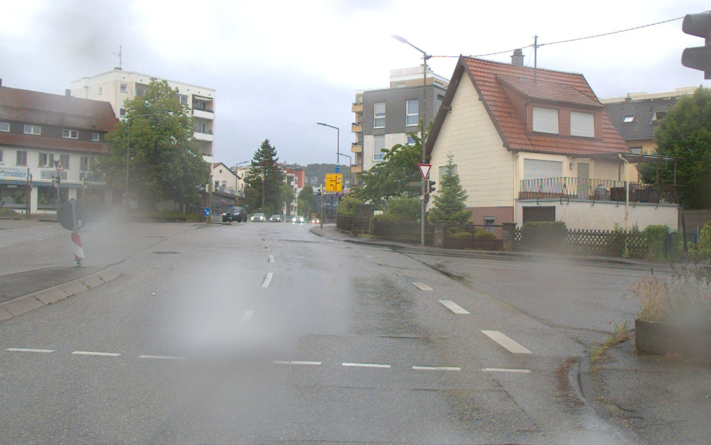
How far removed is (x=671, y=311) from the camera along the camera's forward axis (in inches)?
295

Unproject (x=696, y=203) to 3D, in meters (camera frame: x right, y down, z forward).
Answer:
(20.02, -1.07, 40.45)

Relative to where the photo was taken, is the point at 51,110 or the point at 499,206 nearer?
the point at 499,206

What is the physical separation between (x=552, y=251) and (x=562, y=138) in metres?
9.01

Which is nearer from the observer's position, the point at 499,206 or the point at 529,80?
the point at 499,206

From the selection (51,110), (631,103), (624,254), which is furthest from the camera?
(51,110)

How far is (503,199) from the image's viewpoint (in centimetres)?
3313

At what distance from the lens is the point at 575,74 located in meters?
38.9

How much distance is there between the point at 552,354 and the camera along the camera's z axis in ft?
25.4

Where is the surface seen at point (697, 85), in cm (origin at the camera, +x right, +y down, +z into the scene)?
(1992, -760, 4007)

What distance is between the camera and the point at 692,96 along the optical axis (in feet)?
131

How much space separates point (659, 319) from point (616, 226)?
25256 mm

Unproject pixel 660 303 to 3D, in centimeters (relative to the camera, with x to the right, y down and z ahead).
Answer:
(336, 85, 761)

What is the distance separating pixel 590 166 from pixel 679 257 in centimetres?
2790

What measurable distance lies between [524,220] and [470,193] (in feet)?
13.4

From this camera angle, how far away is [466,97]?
118ft

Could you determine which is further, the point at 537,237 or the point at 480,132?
the point at 480,132

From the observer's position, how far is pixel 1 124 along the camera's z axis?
71.8 metres

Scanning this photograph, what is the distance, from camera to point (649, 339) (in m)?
7.17

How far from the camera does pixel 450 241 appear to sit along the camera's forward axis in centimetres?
3078

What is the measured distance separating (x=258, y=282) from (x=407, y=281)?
10.4ft

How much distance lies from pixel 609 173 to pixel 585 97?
13.2ft

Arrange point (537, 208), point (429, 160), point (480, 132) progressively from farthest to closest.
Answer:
point (429, 160) → point (480, 132) → point (537, 208)
